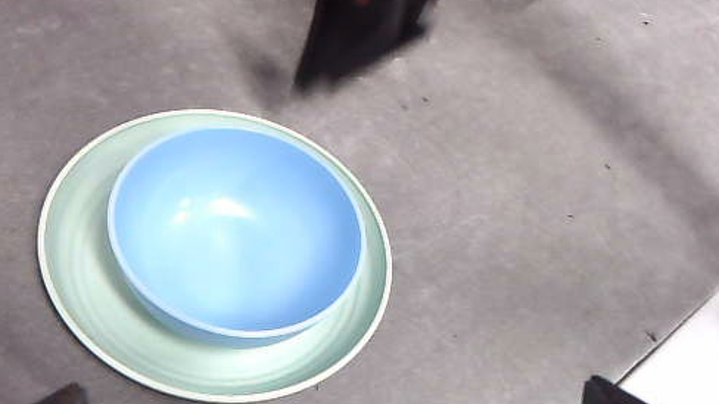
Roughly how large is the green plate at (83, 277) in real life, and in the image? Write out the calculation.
Real span ~ 20.5 cm
Edge pixels: (39, 256), (389, 256)
Apparent span = 389 - 39 = 350 px
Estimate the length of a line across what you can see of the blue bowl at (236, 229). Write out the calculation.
Real span ~ 13.8 cm
Edge pixels: (129, 285), (339, 181)
Apparent span = sqrt((339 - 129)**2 + (285 - 181)**2) = 234 px
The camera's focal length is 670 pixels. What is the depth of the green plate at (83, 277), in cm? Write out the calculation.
Depth = focal length * real span / apparent span = 670 * 20.5 / 350 = 39.2 cm
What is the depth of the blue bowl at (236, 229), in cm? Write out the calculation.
Depth = focal length * real span / apparent span = 670 * 13.8 / 234 = 39.5 cm
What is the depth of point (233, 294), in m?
0.391
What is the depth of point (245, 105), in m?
0.490
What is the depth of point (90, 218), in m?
0.397
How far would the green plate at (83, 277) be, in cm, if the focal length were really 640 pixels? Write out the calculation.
Depth = focal length * real span / apparent span = 640 * 20.5 / 350 = 37.5 cm
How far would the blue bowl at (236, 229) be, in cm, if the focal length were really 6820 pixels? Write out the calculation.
Depth = focal length * real span / apparent span = 6820 * 13.8 / 234 = 402.2 cm
